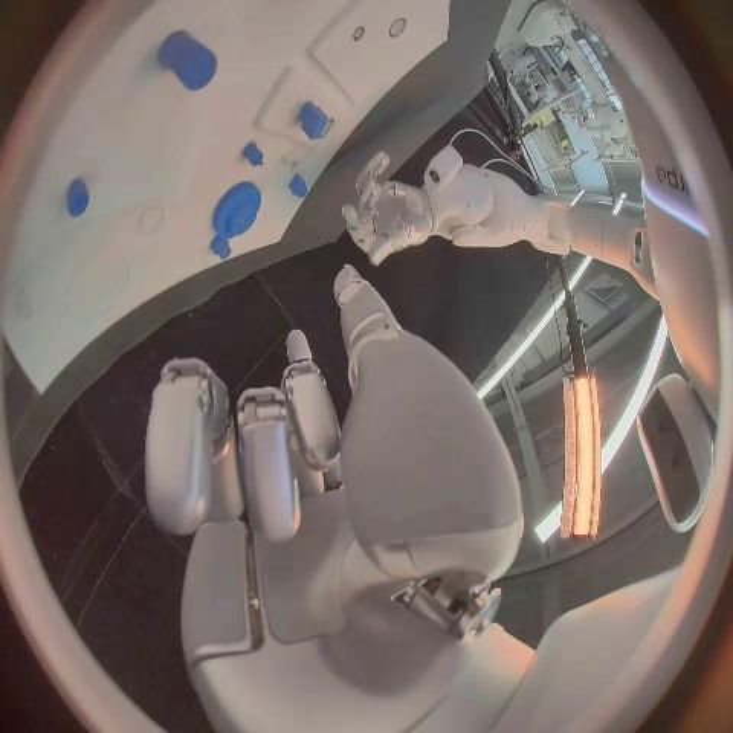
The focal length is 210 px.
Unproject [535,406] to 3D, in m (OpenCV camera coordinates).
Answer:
(2.329, 0.439, 2.128)

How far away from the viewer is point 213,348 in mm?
636

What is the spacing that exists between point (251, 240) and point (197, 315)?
0.535 m

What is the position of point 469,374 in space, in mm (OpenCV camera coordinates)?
(673, 45, 1158)

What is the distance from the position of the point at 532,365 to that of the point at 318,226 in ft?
11.082

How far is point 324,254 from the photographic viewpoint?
86.6 cm

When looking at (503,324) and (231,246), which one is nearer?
(231,246)

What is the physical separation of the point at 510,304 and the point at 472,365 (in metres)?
0.413

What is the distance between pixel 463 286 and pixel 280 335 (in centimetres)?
95.6

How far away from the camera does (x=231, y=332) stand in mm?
697

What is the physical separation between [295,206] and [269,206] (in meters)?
0.073

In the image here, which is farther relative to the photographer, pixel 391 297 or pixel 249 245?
pixel 391 297

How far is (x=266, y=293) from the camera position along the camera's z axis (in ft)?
2.764

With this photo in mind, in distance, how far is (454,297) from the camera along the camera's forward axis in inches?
40.23

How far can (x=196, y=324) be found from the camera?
59.5 centimetres

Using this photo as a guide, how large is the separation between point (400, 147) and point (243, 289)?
0.712 meters

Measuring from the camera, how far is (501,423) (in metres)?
2.393

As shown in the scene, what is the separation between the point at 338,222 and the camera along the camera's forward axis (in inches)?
22.40

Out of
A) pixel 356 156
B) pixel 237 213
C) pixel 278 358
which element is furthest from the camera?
pixel 278 358

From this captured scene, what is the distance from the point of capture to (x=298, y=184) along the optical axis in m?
0.229

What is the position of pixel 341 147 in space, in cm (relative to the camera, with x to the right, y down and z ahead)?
(-2.8, -26.5, 24.5)

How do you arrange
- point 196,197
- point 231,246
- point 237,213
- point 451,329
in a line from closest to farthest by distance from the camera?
point 196,197
point 237,213
point 231,246
point 451,329

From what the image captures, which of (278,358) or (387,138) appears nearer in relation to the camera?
(387,138)
